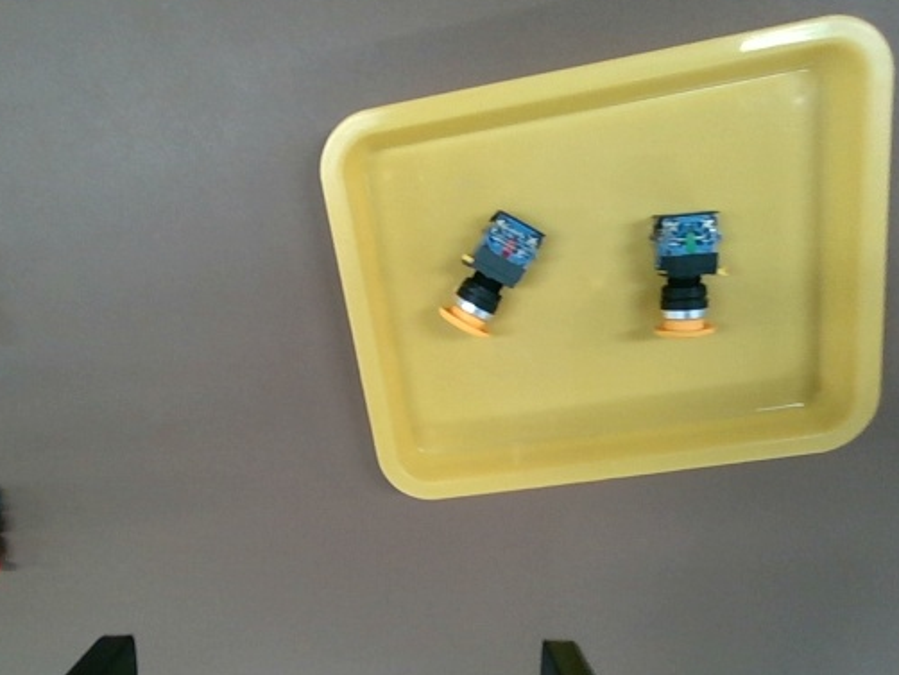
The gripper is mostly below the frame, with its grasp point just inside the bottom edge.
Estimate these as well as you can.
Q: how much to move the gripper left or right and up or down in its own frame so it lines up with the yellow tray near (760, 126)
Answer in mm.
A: right 242, up 202
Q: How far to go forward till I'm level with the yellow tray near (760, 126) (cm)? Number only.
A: 28.7
